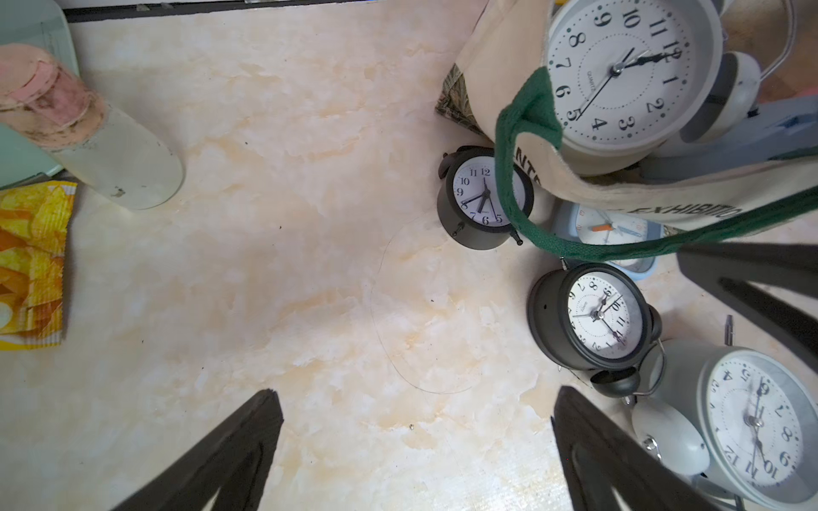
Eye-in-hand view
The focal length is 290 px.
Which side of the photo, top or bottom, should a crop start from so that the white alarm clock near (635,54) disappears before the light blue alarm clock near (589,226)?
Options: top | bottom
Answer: top
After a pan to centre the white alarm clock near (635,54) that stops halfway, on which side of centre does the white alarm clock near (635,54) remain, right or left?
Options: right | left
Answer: right
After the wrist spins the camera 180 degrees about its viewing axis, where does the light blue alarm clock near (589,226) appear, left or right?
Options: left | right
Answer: left
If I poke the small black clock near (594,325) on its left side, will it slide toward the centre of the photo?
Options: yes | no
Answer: no
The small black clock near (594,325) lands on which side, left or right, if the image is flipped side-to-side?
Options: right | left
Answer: left
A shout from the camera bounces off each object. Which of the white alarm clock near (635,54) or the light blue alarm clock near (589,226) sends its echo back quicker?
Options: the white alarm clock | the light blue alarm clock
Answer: the white alarm clock
